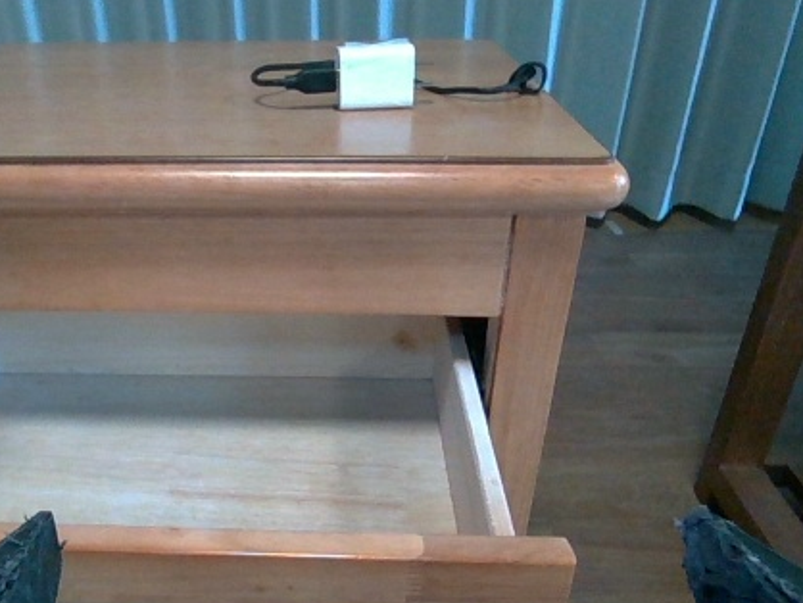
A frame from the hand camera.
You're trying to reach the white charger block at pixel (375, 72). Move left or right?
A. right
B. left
A

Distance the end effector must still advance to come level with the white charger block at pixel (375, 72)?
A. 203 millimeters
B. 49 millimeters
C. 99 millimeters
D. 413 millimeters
D

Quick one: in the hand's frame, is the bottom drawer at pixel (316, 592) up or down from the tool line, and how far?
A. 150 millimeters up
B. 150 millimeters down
B

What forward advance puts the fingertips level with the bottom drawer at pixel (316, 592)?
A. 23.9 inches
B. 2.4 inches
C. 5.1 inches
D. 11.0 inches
C

